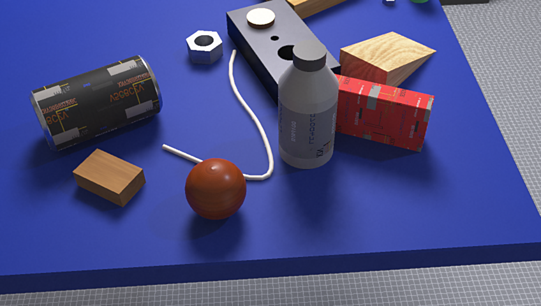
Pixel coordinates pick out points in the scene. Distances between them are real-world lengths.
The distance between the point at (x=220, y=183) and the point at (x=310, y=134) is 10cm.
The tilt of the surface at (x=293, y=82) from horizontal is 58 deg.
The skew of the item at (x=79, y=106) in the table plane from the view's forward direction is 61 deg.
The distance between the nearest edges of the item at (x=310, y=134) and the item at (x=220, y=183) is 6cm.
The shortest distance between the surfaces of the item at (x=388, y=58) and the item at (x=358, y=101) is 5cm.
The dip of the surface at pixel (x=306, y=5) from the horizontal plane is 90 deg.
